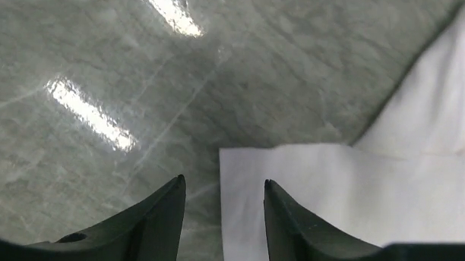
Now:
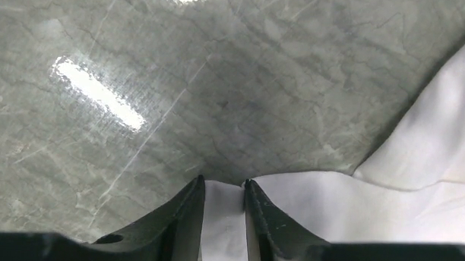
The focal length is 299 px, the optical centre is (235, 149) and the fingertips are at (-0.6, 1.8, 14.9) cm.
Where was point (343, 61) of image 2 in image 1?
[342, 52]
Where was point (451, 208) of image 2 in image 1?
[435, 178]
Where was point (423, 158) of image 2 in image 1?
[409, 134]
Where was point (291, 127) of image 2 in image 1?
[299, 107]
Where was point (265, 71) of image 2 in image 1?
[279, 58]
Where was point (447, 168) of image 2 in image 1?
[429, 141]
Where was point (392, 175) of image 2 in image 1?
[385, 147]
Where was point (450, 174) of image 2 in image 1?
[432, 149]
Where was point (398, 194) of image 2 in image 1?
[391, 163]
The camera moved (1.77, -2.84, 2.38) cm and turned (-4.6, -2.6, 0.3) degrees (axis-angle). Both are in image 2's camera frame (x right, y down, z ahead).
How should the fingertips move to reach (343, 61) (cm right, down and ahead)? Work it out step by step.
In image 1: (342, 52)
Lens distortion: small
With the camera's turn undone = (342, 52) rotated by (4.6, 2.6, -0.3) degrees = (361, 22)
Disparity in y = 22 - 61 = -39 px
Pixels from centre = 22 - 149 = -127 px
Depth = (focal length * move down - pixels from centre * move ahead) / disparity = (299 * (-2.84) - (-127) * 2.38) / (-39) = (-849.16 - (-302.26)) / (-39) = -546.9 / (-39) = 14.0 cm
Right of the camera = (x - centre x) * depth / focal length = (343 - 235) * 14.0 / 299 = 5.1 cm
Down from the camera = (y - centre y) * depth / focal length = (61 - 149) * 14.0 / 299 = -4.1 cm
From the fingertips = (right, down, depth) - fingertips = (5.1, -4.1, 14.0) - (-0.6, 1.8, 14.9) = (5.7, -5.9, -0.9) cm
Between the fingers? no
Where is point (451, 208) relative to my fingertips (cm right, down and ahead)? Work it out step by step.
In image 1: (435, 178)
Lens distortion: small
With the camera's turn undone = (435, 178) rotated by (4.6, 2.6, -0.3) degrees = (454, 153)
Disparity in y = 153 - 208 = -55 px
Pixels from centre = 153 - 149 = 4 px
Depth = (focal length * move down - pixels from centre * move ahead) / disparity = (299 * (-2.84) - 4 * 2.38) / (-55) = (-849.16 - 9.52) / (-55) = -858.68 / (-55) = 15.6 cm
Right of the camera = (x - centre x) * depth / focal length = (451 - 235) * 15.6 / 299 = 11.3 cm
Down from the camera = (y - centre y) * depth / focal length = (208 - 149) * 15.6 / 299 = 3.1 cm
From the fingertips = (right, down, depth) - fingertips = (11.3, 3.1, 15.6) - (-0.6, 1.8, 14.9) = (11.9, 1.3, 0.7) cm
Between the fingers? no
